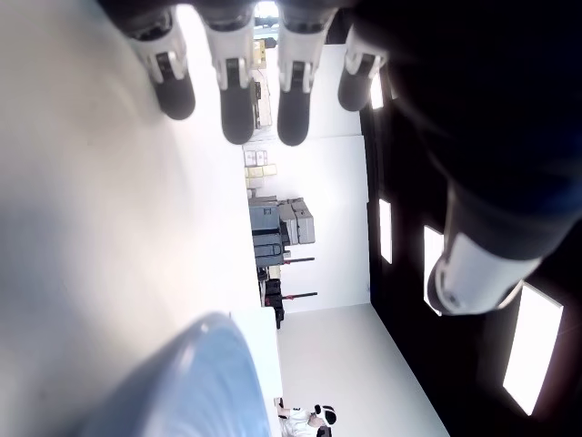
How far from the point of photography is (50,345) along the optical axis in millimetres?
52

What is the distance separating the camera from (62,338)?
57 millimetres

